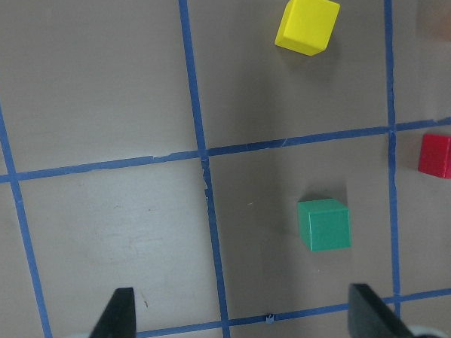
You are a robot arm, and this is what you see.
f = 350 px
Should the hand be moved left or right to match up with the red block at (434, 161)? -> right
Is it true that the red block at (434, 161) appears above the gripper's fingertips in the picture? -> yes
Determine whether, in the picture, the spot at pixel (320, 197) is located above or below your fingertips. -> above
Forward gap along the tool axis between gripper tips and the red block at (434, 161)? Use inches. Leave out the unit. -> 10.7
